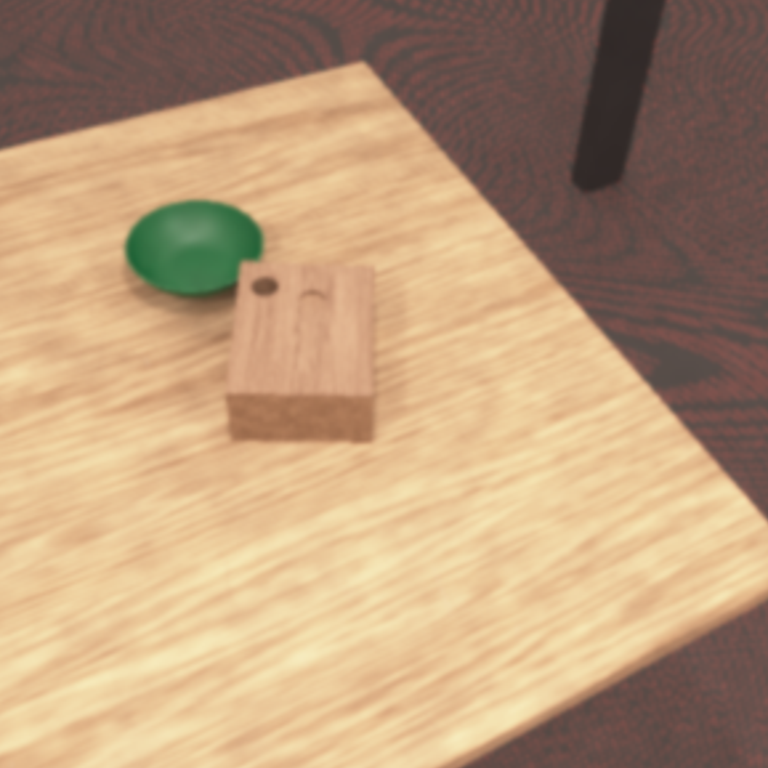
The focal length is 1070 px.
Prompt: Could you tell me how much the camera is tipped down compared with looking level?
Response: 49 deg.

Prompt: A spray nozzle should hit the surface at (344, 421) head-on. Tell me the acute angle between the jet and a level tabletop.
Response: 0 deg.

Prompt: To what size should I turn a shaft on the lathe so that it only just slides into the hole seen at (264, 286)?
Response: 30 millimetres.

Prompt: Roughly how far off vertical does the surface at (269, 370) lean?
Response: 90 deg.

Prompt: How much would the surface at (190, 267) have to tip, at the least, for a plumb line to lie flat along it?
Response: 90 deg.

